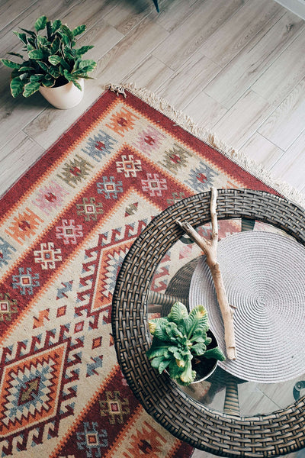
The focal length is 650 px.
### Which object has the greater depth, the driftwood branch or the white plant pot?
The white plant pot.

### Estimate depth: the surface at (235, 287).
5.2 ft.

### Given the surface at (230, 66) and the potted plant at pixel (182, 343), return the one farther from the camera.
The surface at (230, 66).

### Can you tell how far the surface at (224, 230) is from the camera?
5.4 ft.

### Give me the direct distance from the potted plant at pixel (182, 343) to the surface at (235, 287).
0.8 ft.

### please estimate depth for the surface at (232, 319)
5.0 ft.

